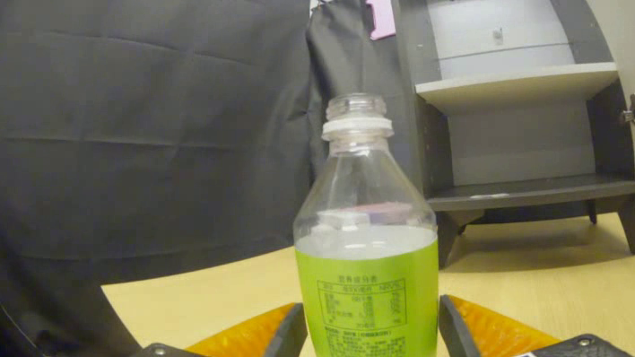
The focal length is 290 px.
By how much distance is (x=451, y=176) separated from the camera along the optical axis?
634 mm

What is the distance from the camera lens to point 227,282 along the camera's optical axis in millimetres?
488

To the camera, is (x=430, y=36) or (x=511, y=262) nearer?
(x=511, y=262)

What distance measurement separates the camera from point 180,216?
90.9cm

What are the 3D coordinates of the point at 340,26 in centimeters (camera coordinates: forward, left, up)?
(127.6, -9.0, 88.0)

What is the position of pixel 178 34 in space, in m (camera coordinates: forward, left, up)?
(0.876, 0.560, 0.594)

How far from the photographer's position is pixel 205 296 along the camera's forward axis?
16.51 inches

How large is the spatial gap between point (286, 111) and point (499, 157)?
88.5 cm

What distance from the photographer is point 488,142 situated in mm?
587

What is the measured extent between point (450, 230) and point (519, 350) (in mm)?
417

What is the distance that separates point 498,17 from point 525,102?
13.08 inches

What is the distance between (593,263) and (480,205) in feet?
0.799

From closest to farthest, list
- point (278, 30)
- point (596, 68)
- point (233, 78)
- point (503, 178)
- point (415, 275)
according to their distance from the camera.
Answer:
point (415, 275) < point (596, 68) < point (503, 178) < point (233, 78) < point (278, 30)

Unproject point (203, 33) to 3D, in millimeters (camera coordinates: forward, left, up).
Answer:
(946, 486, 631)

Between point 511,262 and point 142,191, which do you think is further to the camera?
point 142,191

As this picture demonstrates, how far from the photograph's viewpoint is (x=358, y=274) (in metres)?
0.104

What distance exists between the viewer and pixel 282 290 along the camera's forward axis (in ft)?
1.487

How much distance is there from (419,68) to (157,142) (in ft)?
2.745

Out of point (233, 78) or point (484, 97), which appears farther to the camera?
point (233, 78)

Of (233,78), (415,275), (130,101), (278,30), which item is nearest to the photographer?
(415,275)

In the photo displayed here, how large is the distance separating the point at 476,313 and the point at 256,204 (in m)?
1.030

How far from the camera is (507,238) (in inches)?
20.95

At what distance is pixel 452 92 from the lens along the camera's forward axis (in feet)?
1.375
